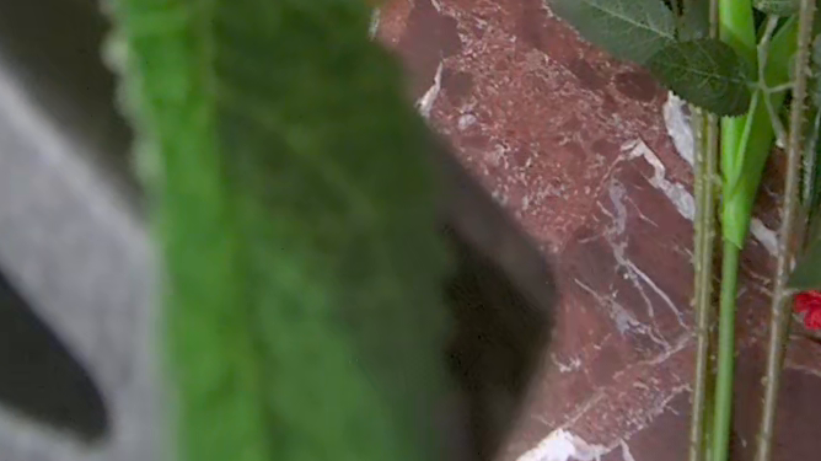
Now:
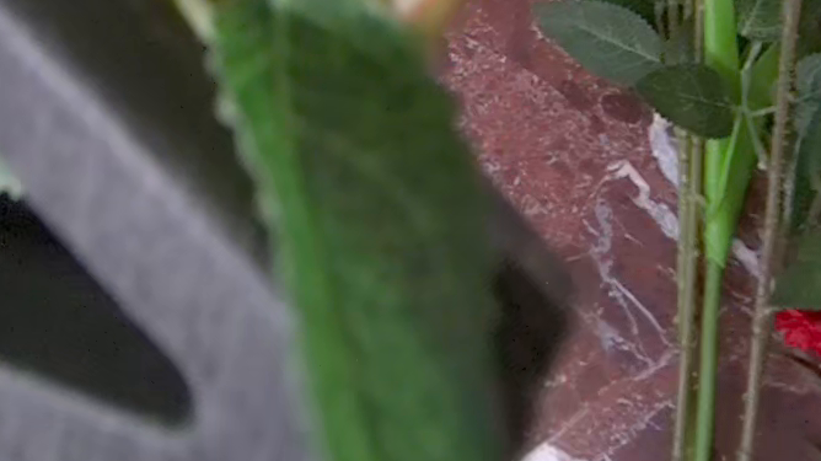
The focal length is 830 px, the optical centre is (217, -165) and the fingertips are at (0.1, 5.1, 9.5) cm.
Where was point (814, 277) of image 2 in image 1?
out of view
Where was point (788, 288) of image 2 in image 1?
[807, 268]
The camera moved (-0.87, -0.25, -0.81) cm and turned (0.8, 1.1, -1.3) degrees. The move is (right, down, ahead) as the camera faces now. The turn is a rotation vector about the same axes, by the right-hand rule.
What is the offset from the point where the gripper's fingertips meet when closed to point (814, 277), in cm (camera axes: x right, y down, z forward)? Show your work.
Match in image 1: out of view, so can't triangulate
Estimated depth ≈ 26.0 cm
Right of the camera ≈ 18.8 cm
Down from the camera ≈ 12.9 cm
From the fingertips = (right, down, depth) - fingertips = (18.8, 12.9, 26.0) - (0.1, 5.1, 9.5) = (18.7, 7.8, 16.5) cm
Would closing now pinch that exact spot? no
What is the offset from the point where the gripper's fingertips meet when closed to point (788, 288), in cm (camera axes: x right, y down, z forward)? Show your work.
Match in image 1: (807, 268)
Lens distortion: small
Without the rotation = (807, 268) rotated by (-0.8, -1.1, 1.3) degrees = (778, 290)
Shift in x = 778 - 788 = -10 px
Pixels from centre = 778 - 217 = 561 px
Depth = (focal length × move right - pixels from centre × move ahead) / shift = (830 × (-0.87) - 561 × (-0.81)) / (-10) = (-722.1 - (-454.41)) / (-10) = -267.69 / (-10) = 26.8 cm
Right of the camera ≈ 18.5 cm
Down from the camera ≈ 13.6 cm
From the fingertips = (right, down, depth) - fingertips = (18.5, 13.6, 26.8) - (0.1, 5.1, 9.5) = (18.4, 8.5, 17.3) cm
Would closing now pinch that exact spot? no
